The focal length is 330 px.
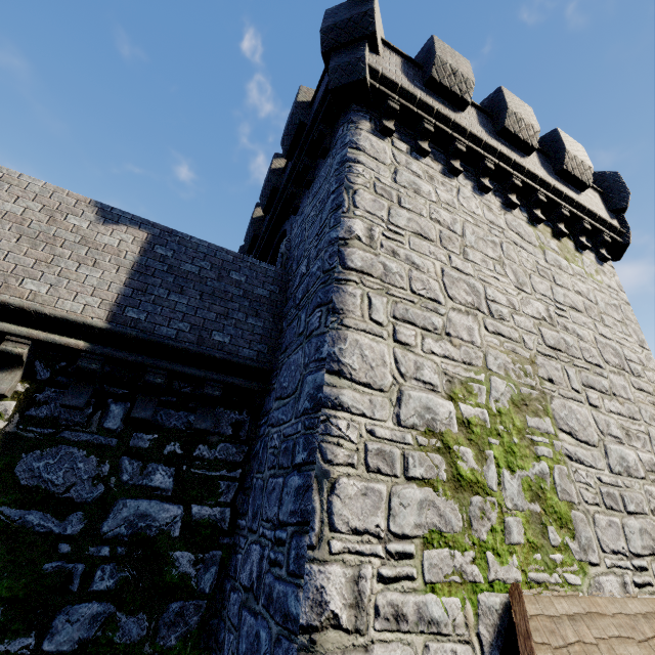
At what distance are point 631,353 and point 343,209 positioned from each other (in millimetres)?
8345

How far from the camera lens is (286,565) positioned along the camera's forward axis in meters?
3.44

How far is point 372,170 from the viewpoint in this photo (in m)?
6.58

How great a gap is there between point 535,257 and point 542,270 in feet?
1.28

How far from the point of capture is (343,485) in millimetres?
3670

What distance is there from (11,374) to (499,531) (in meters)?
7.45

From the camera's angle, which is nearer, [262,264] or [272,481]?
[272,481]

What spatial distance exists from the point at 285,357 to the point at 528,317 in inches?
202

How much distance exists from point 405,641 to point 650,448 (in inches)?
274

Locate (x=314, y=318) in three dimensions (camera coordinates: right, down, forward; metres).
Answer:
(-0.20, -0.13, 5.01)

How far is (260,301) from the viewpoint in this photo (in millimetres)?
7094

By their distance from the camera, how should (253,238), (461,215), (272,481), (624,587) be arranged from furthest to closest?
(253,238) → (461,215) → (624,587) → (272,481)

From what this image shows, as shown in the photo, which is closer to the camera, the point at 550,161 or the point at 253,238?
the point at 550,161

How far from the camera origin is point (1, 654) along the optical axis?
13.1 feet

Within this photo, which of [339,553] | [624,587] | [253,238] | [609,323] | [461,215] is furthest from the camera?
[253,238]

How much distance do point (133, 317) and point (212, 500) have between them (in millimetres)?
3481

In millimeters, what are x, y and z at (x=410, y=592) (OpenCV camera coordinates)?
(894, 2837, 3512)

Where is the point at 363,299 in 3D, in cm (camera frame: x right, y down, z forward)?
(55, -43, 500)

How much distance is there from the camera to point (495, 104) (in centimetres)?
959

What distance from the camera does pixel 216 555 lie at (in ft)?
17.5

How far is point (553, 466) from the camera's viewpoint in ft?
17.4

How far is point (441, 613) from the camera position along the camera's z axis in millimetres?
3561

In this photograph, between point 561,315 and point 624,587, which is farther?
point 561,315
